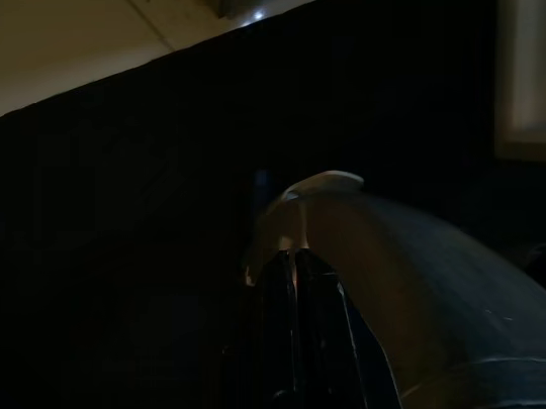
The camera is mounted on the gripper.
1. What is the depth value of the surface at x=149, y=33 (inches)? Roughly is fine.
23 inches
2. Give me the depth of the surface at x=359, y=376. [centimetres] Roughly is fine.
7 centimetres
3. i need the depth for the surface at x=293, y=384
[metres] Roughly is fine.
0.07 metres
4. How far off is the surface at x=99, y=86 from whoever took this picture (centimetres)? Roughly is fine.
59 centimetres
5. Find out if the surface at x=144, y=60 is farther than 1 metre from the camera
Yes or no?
no
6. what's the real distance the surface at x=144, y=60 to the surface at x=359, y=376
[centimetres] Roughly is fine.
61 centimetres
